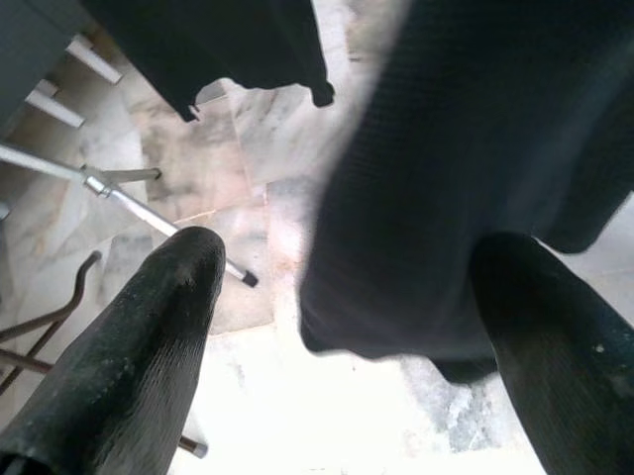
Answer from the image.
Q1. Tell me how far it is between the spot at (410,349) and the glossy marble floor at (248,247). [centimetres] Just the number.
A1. 83.2

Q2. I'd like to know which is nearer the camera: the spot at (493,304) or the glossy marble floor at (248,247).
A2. spot at (493,304)

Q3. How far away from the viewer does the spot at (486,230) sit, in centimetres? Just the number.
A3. 9.2

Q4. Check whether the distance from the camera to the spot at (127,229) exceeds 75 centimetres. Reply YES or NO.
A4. YES

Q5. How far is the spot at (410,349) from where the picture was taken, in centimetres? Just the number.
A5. 10.8

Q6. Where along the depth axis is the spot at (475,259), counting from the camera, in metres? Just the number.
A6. 0.092

